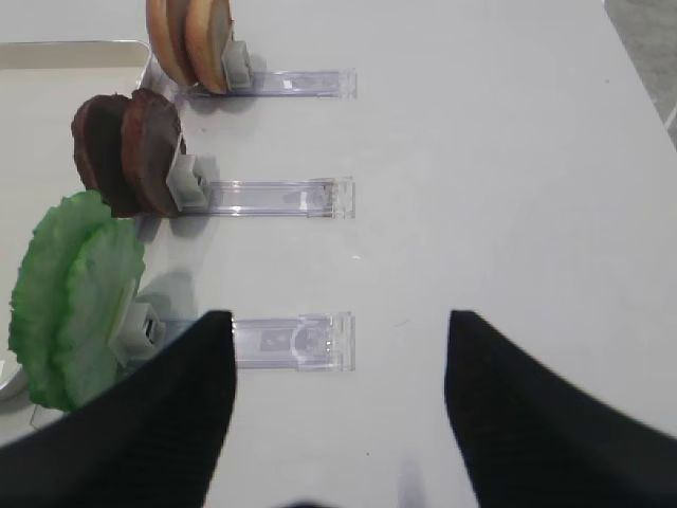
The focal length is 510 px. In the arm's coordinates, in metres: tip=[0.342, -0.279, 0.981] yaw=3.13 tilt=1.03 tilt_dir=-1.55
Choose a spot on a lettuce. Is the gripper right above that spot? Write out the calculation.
Lettuce: pixel (75, 296)
Spot straight below the gripper: below the image
Offset right in the image ≈ -0.136 m
Offset up in the image ≈ 0.079 m
Image right, in the arm's axes = (cos(yaw), sin(yaw)) = (cos(3.13), sin(3.13)) = (-1.000, 0.012)
Image up, in the arm's axes = (-sin(yaw), cos(yaw)) = (-0.012, -1.000)
Move = offset right × image right + offset up × image up = -0.136 × (-1.000, 0.012) + 0.079 × (-0.012, -1.000) = (0.135, -0.081) m
New position = tip + move = (0.342, -0.279) + (0.135, -0.081) = (0.477, -0.360) m
Distance to move = √(0.135² + (-0.081)²) = 0.157 m
Lined up (within 0.02 m)? 0.157 ≥ 0.02, so no
